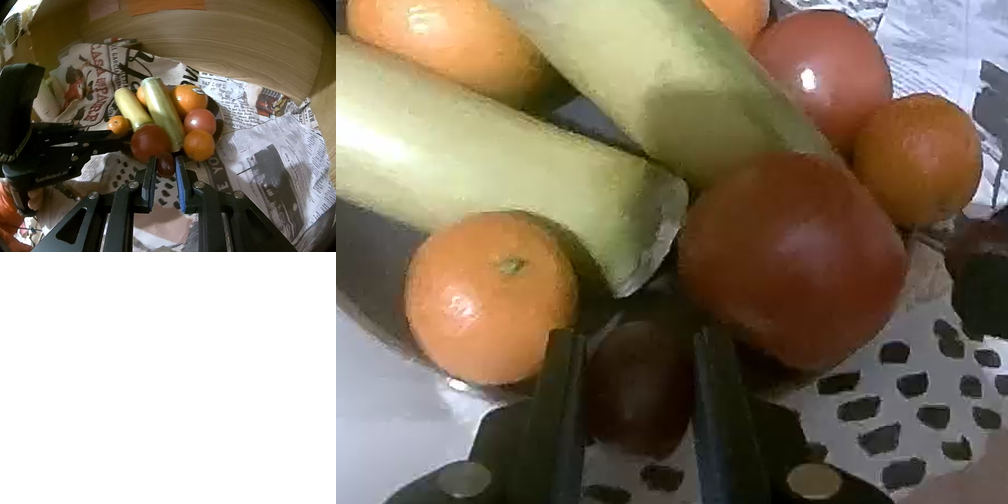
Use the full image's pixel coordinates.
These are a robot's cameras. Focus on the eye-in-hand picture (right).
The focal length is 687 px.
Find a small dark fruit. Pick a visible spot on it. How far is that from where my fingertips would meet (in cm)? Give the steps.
Where the fingertips would meet: pixel (641, 353), depth ≈ 13.1 cm
Small dark fruit: pixel (640, 388), depth ≈ 11.1 cm
Ahead = object depth - fingertip depth = 11.1 - 13.1 = -2.0 cm
Right of the fingertips ≈ 0.0 cm
Down from the fingertips ≈ 0.1 cm
Straight-line distance = √(ahead² + right² + down²) = √((-2.0)² + 0.0² + 0.1²) = 2.0 cm
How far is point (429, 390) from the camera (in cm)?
15.1
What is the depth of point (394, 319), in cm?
14.0
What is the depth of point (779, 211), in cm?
13.5
